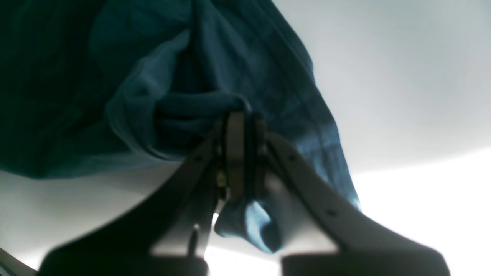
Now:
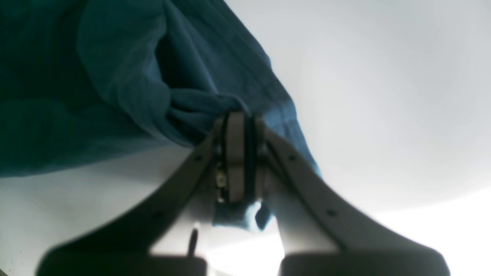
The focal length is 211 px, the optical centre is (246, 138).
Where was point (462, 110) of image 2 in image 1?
[479, 66]
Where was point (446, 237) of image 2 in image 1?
[453, 199]
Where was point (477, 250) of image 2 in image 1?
[485, 212]
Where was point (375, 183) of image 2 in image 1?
[381, 142]
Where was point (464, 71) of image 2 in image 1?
[483, 23]
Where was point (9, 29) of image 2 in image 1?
out of view
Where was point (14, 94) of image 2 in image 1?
out of view
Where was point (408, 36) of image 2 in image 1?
out of view
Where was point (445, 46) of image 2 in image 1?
out of view
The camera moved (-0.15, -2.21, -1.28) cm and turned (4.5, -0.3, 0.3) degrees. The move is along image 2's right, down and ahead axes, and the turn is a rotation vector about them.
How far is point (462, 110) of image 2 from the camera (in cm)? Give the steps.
In image 1: (479, 66)
Lens distortion: too large to triangulate
Estimated depth ≈ 18.3 cm
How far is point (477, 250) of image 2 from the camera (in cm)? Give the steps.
In image 1: (485, 212)
Lens distortion: too large to triangulate
Estimated depth ≈ 16.5 cm
